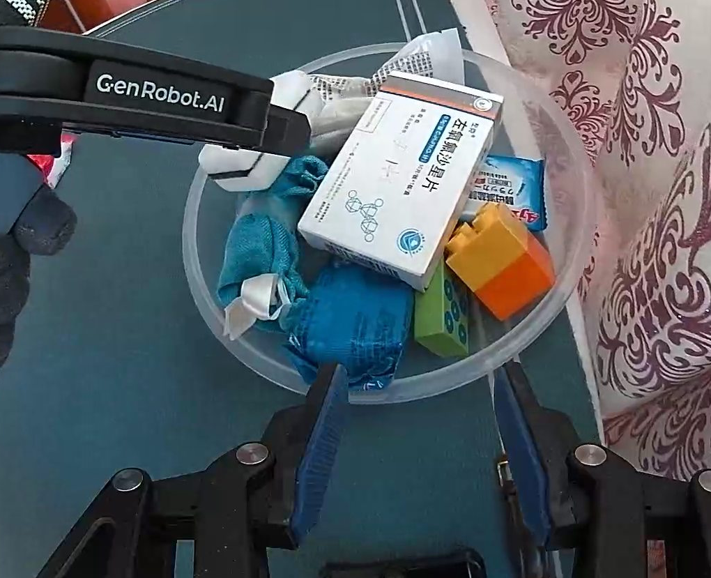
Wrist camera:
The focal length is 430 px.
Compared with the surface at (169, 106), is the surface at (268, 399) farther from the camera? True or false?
true
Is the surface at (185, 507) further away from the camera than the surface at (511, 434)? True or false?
false
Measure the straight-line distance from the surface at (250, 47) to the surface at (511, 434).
roughly 14.9in
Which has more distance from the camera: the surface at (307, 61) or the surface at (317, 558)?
the surface at (307, 61)
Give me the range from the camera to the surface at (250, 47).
roughly 13.4in
